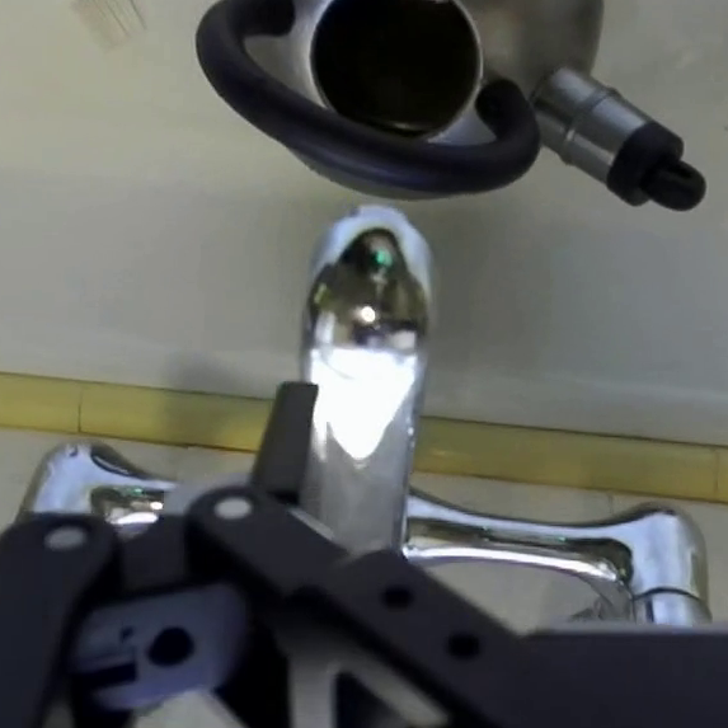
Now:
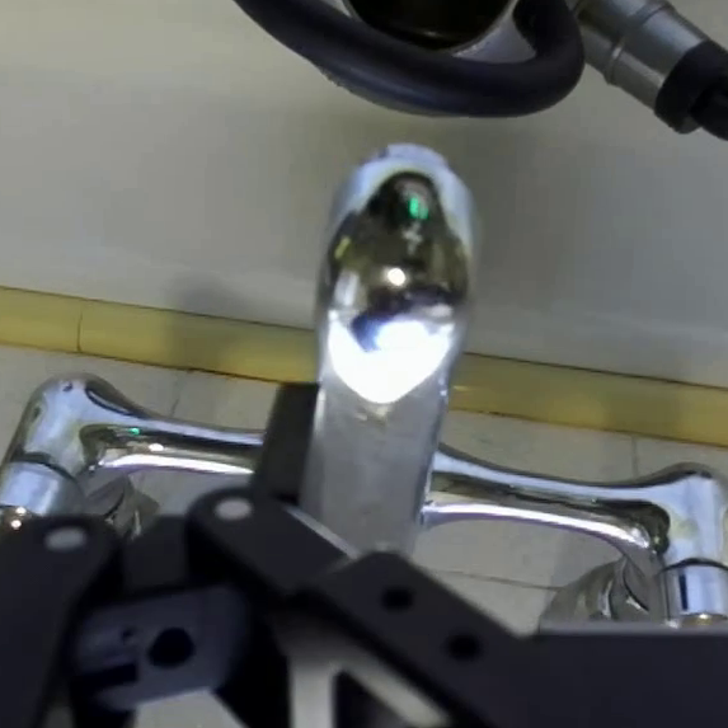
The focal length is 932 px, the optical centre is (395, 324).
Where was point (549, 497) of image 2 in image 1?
[520, 538]
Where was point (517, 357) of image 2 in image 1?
[496, 421]
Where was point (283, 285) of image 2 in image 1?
[272, 361]
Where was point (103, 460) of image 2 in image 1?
[108, 518]
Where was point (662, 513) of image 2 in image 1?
[625, 548]
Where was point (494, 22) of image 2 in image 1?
[458, 112]
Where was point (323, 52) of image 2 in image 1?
[304, 141]
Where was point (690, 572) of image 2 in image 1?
[656, 599]
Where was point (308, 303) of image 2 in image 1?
[296, 377]
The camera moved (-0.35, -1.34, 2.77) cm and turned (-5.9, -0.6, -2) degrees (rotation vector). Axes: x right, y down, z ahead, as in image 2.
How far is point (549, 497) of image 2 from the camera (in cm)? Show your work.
In image 1: (520, 538)
Lens distortion: small
With the camera's turn undone = (520, 538) rotated by (5.9, 0.6, 2) degrees = (522, 444)
Parallax in y = 444 - 497 = -53 px
Pixels from centre = 444 - 324 = 120 px
Depth = (focal length × move down - pixels from centre × move ahead) / parallax = (932 × (-1.34) - 120 × 2.77) / (-53) = (-1248.88 - 332.4) / (-53) = -1581.28 / (-53) = 29.8 cm
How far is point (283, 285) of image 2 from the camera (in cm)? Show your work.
In image 1: (272, 361)
Lens distortion: small
With the camera's turn undone = (272, 361) rotated by (5.9, 0.6, 2) degrees = (282, 261)
Parallax in y = 261 - 285 = -24 px
Pixels from centre = 261 - 324 = -63 px
Depth = (focal length × move down - pixels from centre × move ahead) / parallax = (932 × (-1.34) - (-63) × 2.77) / (-24) = (-1248.88 - (-174.51)) / (-24) = -1074.37 / (-24) = 44.8 cm
